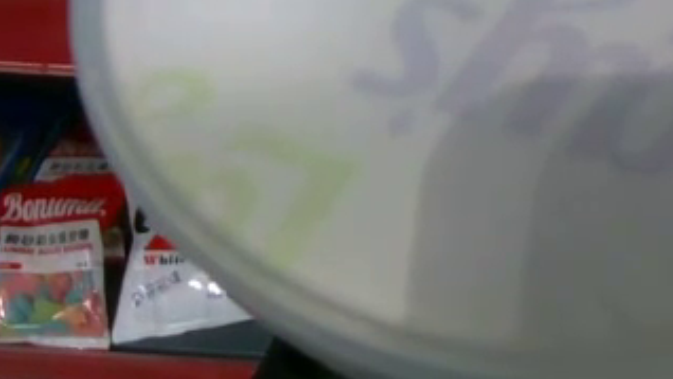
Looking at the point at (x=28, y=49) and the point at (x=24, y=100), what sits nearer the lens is the point at (x=28, y=49).
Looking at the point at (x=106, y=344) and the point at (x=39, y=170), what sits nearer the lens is the point at (x=106, y=344).
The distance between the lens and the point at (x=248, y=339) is 668mm.
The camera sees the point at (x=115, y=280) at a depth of 712mm.
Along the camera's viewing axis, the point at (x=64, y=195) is 742mm out.
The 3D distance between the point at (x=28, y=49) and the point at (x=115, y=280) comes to 414mm.
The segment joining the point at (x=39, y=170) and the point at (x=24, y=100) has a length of 100mm.
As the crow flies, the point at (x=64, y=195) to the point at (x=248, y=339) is 238mm.
